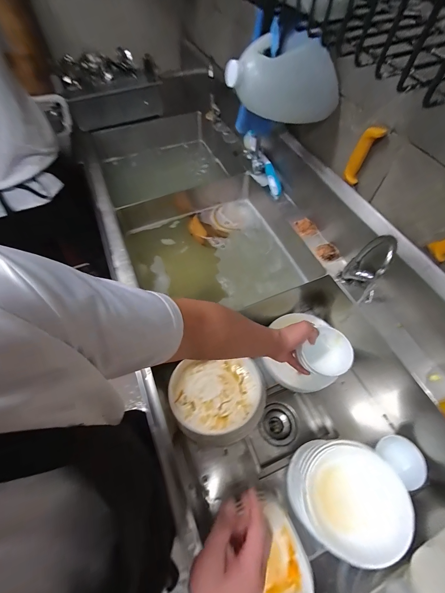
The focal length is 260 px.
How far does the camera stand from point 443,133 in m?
0.466

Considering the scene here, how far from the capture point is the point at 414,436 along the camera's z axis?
0.654 metres

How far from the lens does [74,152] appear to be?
1.344 m

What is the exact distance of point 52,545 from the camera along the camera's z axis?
0.506 ft

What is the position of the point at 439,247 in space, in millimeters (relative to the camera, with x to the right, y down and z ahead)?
(427, -97, 511)

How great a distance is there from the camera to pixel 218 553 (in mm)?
314

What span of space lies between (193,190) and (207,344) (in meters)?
0.723

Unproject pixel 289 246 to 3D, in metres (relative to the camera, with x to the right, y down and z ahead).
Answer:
(0.298, -0.223, 1.143)

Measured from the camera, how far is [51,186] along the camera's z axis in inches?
34.09

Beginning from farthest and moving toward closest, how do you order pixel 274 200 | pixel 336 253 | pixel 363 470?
pixel 274 200 > pixel 336 253 > pixel 363 470

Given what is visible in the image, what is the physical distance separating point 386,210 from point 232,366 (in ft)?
1.783

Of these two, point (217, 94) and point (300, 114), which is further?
point (217, 94)

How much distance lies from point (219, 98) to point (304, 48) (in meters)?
0.802

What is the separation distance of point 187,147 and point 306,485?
4.607ft

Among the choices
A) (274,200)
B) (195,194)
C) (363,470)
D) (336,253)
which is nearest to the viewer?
(363,470)

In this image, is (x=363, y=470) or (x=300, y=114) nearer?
(x=363, y=470)

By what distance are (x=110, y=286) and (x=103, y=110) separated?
123.6 centimetres

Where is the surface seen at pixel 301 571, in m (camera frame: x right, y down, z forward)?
(0.135, 0.471, 0.444)

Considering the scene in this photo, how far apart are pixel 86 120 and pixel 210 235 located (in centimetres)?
79.8

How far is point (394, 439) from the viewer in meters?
0.659

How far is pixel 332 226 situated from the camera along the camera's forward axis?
0.768 m

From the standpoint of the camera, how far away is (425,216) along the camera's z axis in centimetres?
52.9

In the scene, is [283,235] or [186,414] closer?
[186,414]
